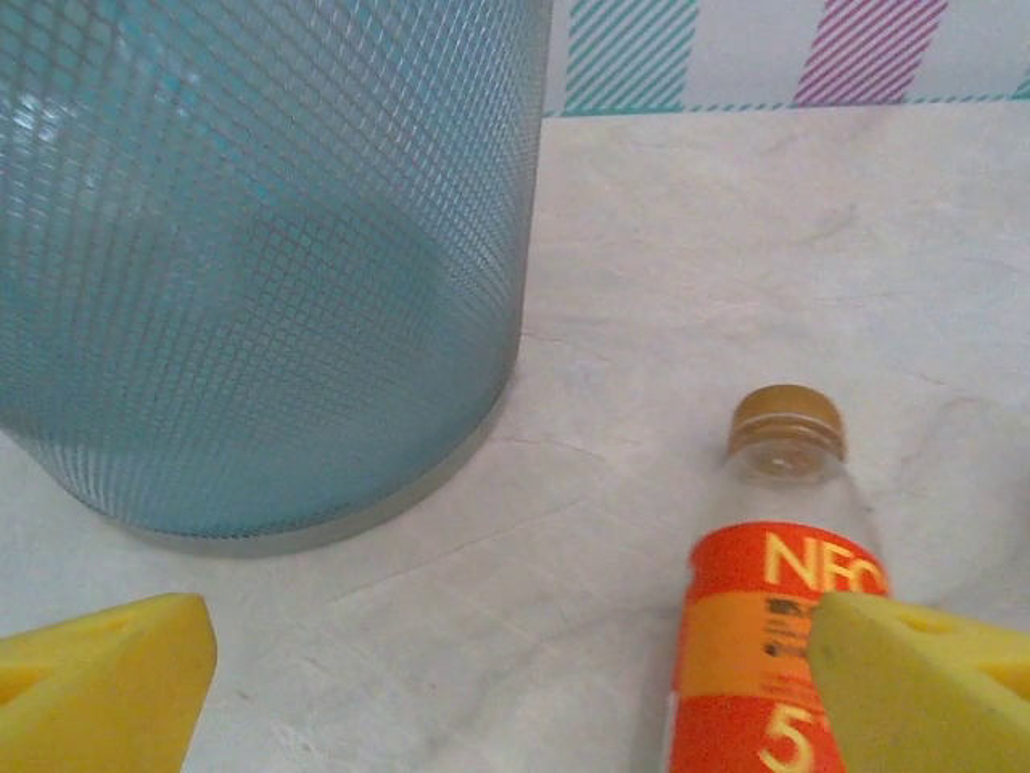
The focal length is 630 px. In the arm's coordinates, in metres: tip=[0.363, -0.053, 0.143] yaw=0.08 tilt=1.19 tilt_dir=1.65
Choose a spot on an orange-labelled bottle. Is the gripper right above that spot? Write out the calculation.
Orange-labelled bottle: at (786, 614)
Spot straight below the gripper: below the picture
Error right in the picture: about 0.070 m
Error up in the picture: about 0.027 m
Picture right, in the arm's axes = (cos(yaw), sin(yaw)) = (cos(0.08), sin(0.08)) = (0.997, 0.080)
Picture up, in the arm's axes = (-sin(yaw), cos(yaw)) = (-0.080, 0.997)
Move = error right * picture right + error up * picture up = 0.070 * (0.997, 0.080) + 0.027 * (-0.080, 0.997) = (0.068, 0.033) m
New position = tip + move = (0.363, -0.053) + (0.068, 0.033) = (0.431, -0.020) m
Length of the move = sqrt(0.068^2 + 0.033^2) = 0.076 m
Lined up (within 0.02 m)? 0.076 >= 0.02, so no
